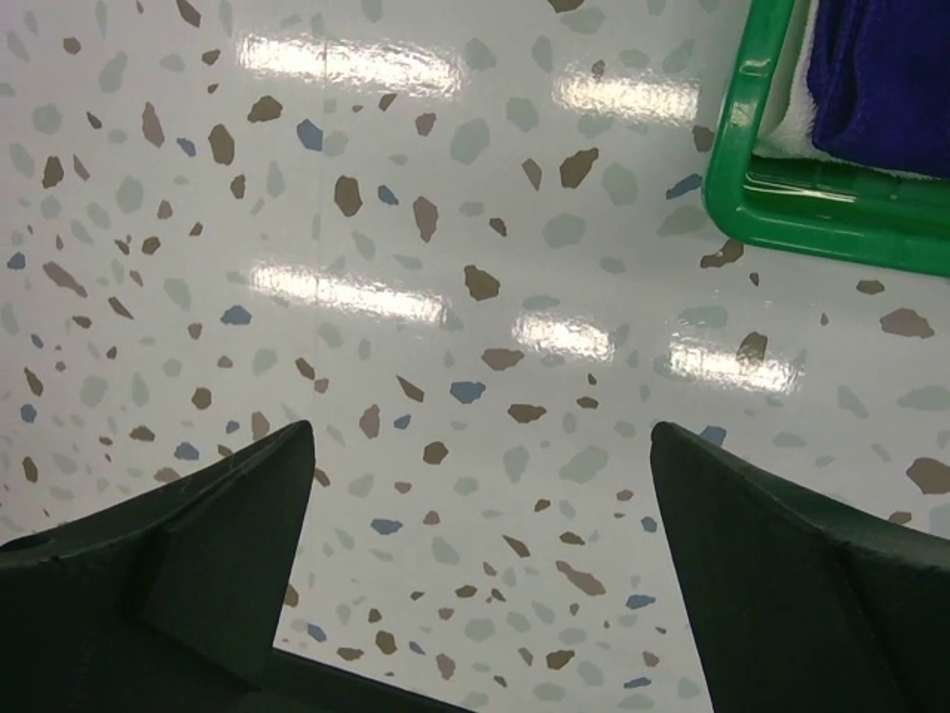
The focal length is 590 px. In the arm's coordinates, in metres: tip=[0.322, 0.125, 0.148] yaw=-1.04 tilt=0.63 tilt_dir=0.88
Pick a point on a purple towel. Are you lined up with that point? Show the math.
Purple towel: pixel (879, 73)
Where the gripper would land if lowered vertically: (554, 322)
Error right in the image ≈ 0.105 m
Error up in the image ≈ 0.095 m
Image right, in the arm's axes = (cos(yaw), sin(yaw)) = (cos(-1.04), sin(-1.04)) = (0.506, -0.862)
Image up, in the arm's axes = (-sin(yaw), cos(yaw)) = (0.862, 0.506)
Move = error right · image right + error up · image up = 0.105 · (0.506, -0.862) + 0.095 · (0.862, 0.506) = (0.135, -0.042) m
Goal = tip + move = (0.322, 0.125) + (0.135, -0.042) = (0.457, 0.083) m
Distance to move = √(0.135² + (-0.042)²) = 0.141 m
Lined up (within 0.02 m)? 0.141 ≥ 0.02, so no
